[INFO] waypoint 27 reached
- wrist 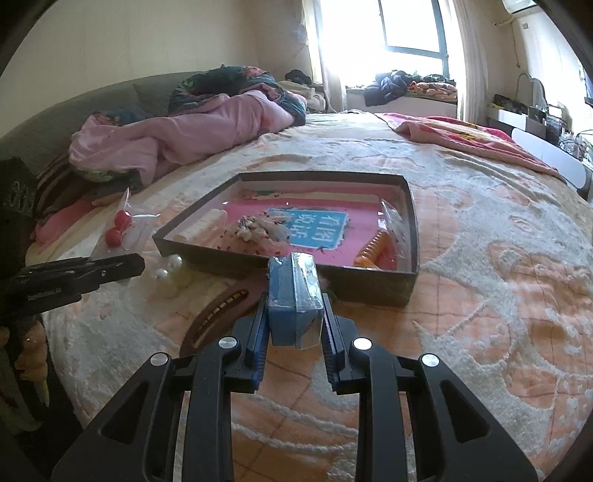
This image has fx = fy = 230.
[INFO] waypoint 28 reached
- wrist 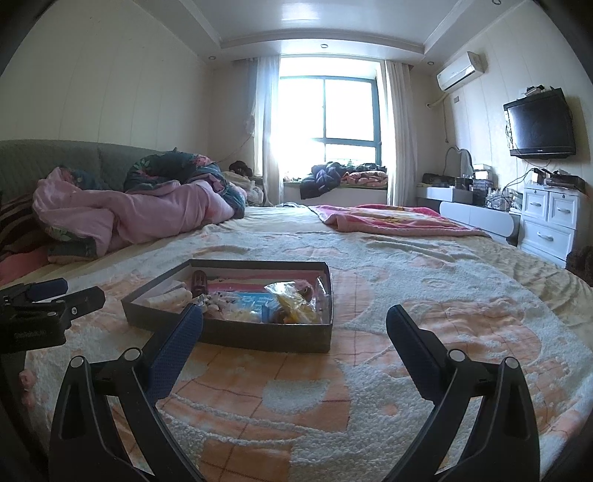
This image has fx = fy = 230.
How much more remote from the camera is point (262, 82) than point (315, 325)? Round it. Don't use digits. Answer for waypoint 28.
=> Two hundred twenty-two centimetres.
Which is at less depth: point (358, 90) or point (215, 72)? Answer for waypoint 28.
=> Point (215, 72).
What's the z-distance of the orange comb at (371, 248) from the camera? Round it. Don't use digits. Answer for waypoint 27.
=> Twenty-one centimetres.
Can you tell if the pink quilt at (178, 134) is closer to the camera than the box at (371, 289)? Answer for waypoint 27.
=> No.
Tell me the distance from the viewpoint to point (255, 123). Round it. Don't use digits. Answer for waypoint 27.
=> Eighty-three centimetres.
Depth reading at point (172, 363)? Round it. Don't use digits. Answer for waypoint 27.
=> Six centimetres.
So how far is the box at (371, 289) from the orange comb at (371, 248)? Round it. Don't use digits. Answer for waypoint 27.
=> Five centimetres.
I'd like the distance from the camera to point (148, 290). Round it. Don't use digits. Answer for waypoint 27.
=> Twenty-two centimetres.
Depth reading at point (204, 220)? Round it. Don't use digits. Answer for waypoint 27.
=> Twenty-seven centimetres.
